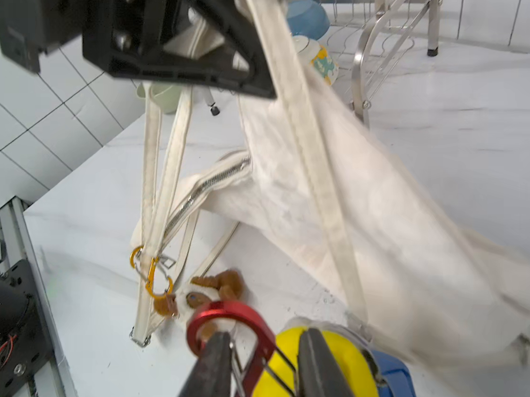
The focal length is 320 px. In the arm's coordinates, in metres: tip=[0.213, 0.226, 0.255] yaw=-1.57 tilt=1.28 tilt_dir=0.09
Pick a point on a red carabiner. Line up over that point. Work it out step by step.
Red carabiner: pixel (221, 309)
Spot straight below the gripper: (266, 346)
Gap right in the image ≈ -0.010 m
Gap up in the image ≈ 0.007 m
Image right, in the arm's axes = (cos(yaw), sin(yaw)) = (cos(-1.57), sin(-1.57)) = (0.001, -1.000)
Image up, in the arm's axes = (-sin(yaw), cos(yaw)) = (1.000, 0.001)
Move = gap right × image right + gap up × image up = -0.010 × (0.001, -1.000) + 0.007 × (1.000, 0.001) = (0.007, 0.010) m
Goal = tip + move = (0.213, 0.226) + (0.007, 0.010) = (0.220, 0.236) m
Length of the move = √(0.007² + 0.010²) = 0.012 m
Lined up to begin with (within 0.02 m)? 0.012 < 0.02, so yes
